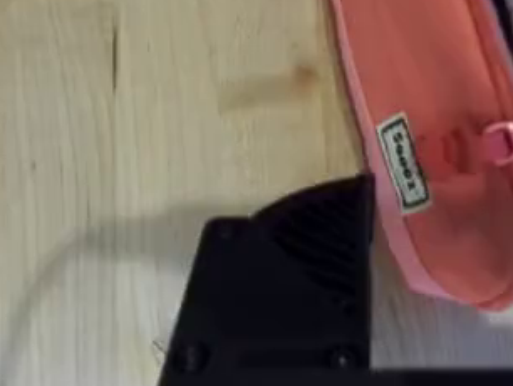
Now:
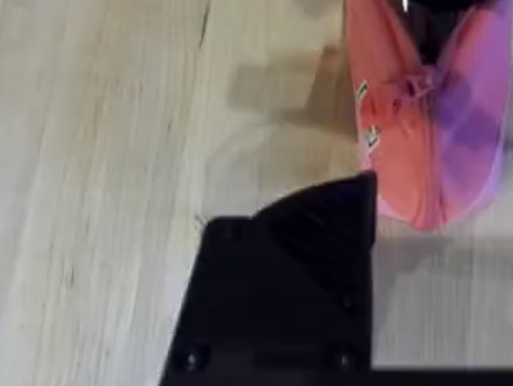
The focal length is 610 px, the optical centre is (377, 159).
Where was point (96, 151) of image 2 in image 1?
out of view
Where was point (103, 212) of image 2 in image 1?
[6, 362]
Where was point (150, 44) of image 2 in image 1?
[35, 95]
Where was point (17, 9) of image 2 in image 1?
out of view
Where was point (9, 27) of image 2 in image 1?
out of view
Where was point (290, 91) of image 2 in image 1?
[260, 135]
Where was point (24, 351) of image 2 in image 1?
out of view
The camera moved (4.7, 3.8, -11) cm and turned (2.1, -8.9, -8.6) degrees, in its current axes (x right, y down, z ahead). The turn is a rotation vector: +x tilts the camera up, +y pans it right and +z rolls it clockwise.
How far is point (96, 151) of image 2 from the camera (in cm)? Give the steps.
Same point in image 1: out of view, so can't triangulate
Depth by eye ≈ 38.2 cm
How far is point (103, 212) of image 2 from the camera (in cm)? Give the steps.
Same point in image 1: (6, 362)
Lens distortion: small
Corrected for the turn = (6, 362) rotated by (-2.1, 8.9, 8.6) degrees = (97, 322)
Parallax in y = 322 - 212 = 110 px
Pixels from centre = 322 - 159 = 163 px
Depth = (focal length × move down - pixels from centre × move ahead) / parallax = (610 × 3.8 - 163 × (-11)) / 110 = (2318 - (-1793)) / 110 = 4111 / 110 = 37.4 cm
